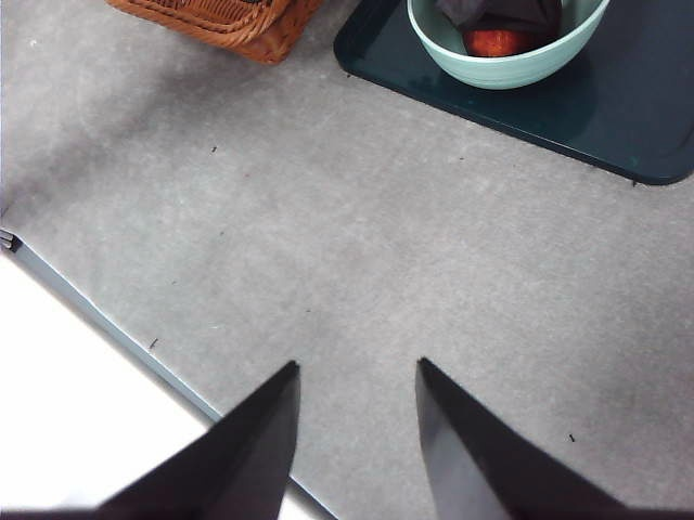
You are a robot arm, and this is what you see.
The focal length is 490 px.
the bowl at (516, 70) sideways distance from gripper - 0.090 m right
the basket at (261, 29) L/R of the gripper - left
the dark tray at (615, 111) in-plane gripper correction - 0.159 m right, 0.048 m up
